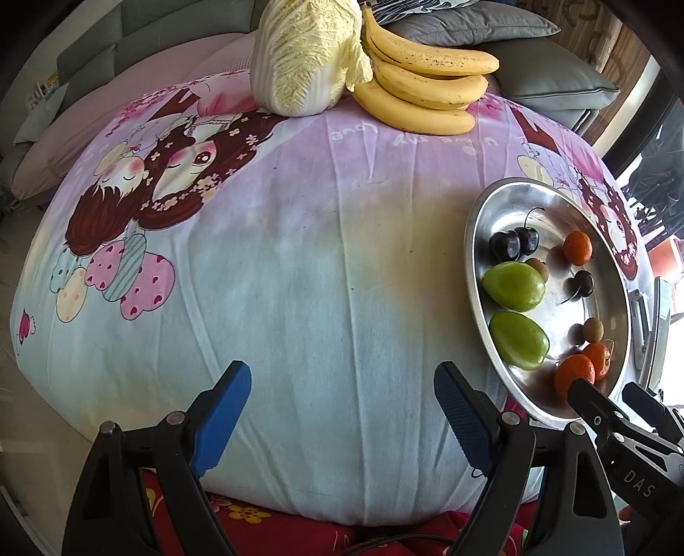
- How far is the spot at (430, 253) from the spot at (387, 274)? [millimeters] Digits only.
= 41
- At what distance from the camera does the spot at (216, 165) appear? [millimeters] Digits only.
= 229
- Estimate how far the spot at (521, 227) lies from the spot at (216, 165) in the physical scene. [millimeters] Digits only.
= 307
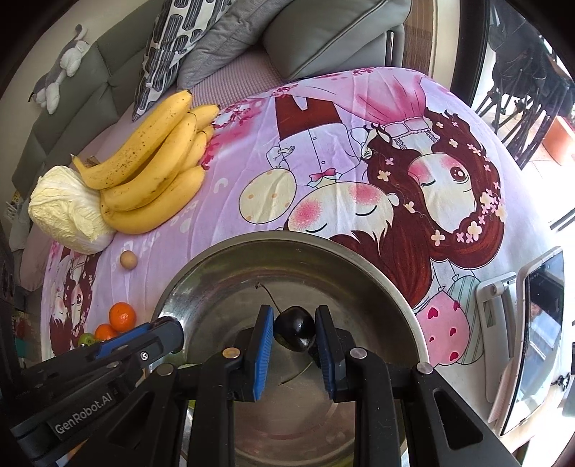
- How far is the spot at (367, 118) from the spot at (454, 332)? [millimeters] Digits only.
= 246
- At what distance from the camera does the spot at (454, 332) appear? [millimeters] Digits only.
= 132
- Estimate how far the spot at (320, 324) lies from the spot at (440, 331) in the physical scene. [millimeters] Digits only.
= 111
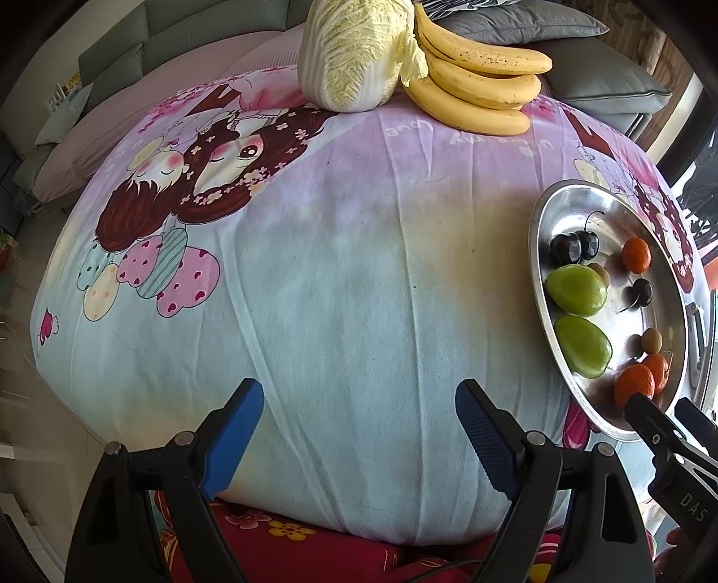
- How far is the spot at (206, 439) from the spot at (454, 533)? [millimeters] Digits only.
= 161
- At what distance from the camera does the spot at (206, 439) appear? [millimeters] Digits only.
= 69
- Estimate how far the spot at (137, 309) lies from the spot at (523, 393) in the physical scene. [millimeters] Digits only.
= 313
